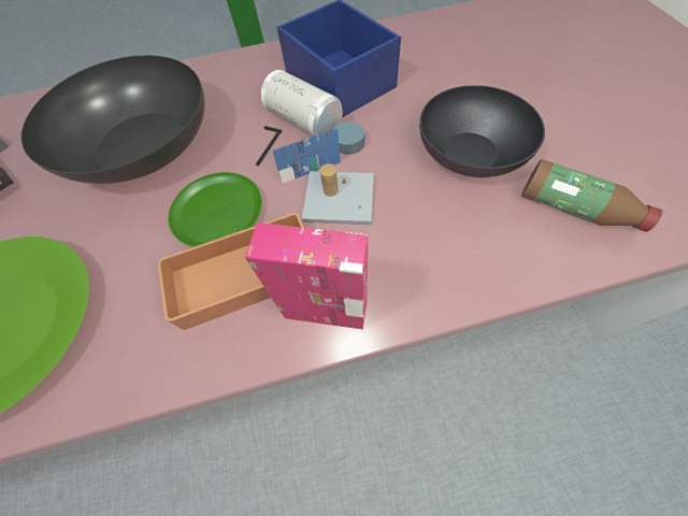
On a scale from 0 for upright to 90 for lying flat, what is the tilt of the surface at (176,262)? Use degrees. 0 deg
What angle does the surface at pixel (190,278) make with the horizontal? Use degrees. 0 deg
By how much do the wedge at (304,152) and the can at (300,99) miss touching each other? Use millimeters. 33 millimeters
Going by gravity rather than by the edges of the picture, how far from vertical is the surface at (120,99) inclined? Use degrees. 51 deg
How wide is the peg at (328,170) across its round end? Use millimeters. 22 millimeters
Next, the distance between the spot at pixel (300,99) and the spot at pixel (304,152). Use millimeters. 91 millimeters
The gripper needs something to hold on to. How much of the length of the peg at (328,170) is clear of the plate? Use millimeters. 41 millimeters
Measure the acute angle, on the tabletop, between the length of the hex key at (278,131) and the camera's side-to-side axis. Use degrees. 69 deg
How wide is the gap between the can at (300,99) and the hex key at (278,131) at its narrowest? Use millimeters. 15 millimeters
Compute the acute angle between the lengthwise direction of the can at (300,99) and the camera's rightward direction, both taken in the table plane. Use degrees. 40 deg
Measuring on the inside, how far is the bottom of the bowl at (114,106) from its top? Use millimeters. 67 millimeters
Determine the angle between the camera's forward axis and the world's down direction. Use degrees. 29 deg
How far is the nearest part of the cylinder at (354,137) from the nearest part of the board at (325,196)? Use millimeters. 45 millimeters
